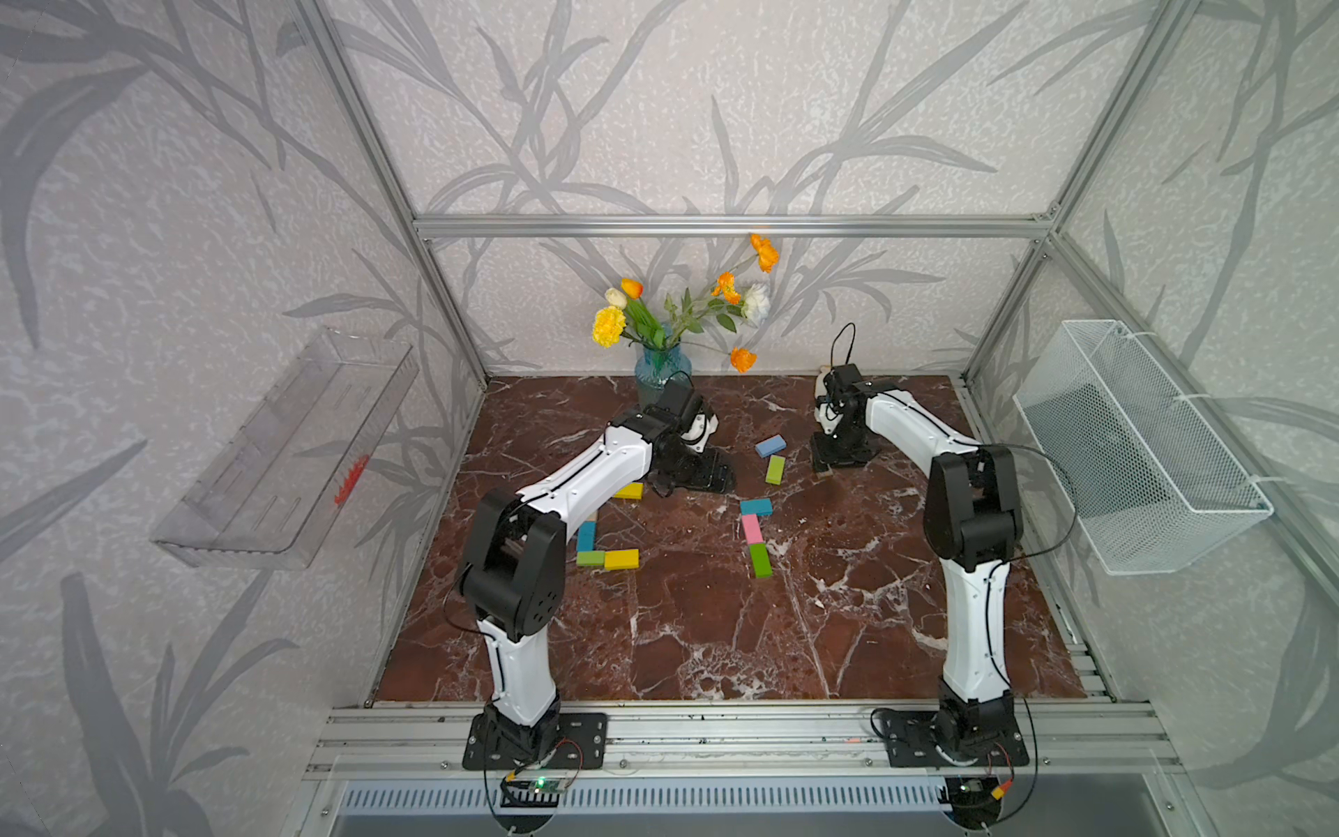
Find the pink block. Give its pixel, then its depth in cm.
(753, 531), 96.2 cm
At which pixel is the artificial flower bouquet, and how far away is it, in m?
(628, 314), 1.009 m
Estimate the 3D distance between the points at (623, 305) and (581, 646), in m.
0.603
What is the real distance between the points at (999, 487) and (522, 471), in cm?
86.1
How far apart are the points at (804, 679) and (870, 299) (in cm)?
77.0
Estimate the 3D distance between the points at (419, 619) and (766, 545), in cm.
61.5
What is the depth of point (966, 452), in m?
0.609
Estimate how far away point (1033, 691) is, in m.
0.801
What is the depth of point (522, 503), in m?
0.513
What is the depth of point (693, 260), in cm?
104.6
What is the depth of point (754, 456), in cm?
108.8
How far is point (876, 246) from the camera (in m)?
1.024
